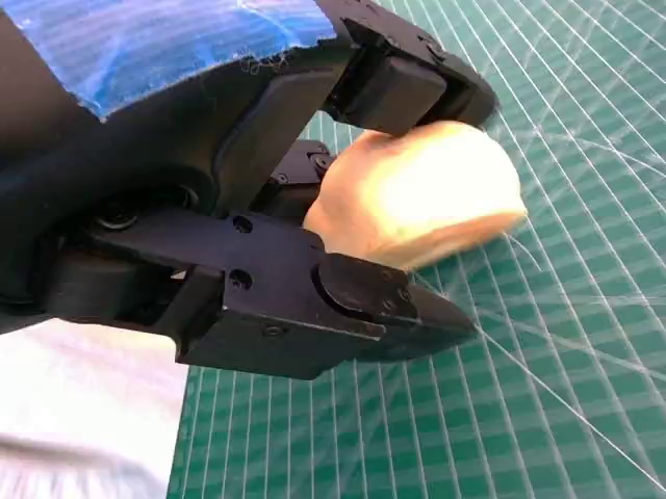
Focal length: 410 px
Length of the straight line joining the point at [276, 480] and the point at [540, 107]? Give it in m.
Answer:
My estimate is 0.177 metres.
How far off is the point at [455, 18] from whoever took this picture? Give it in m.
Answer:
Roughly 0.234 metres from the viewpoint.
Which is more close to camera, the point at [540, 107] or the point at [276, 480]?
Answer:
The point at [276, 480] is closer to the camera.
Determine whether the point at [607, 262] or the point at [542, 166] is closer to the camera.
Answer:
The point at [607, 262] is the nearer one.
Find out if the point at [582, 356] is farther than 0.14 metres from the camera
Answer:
No
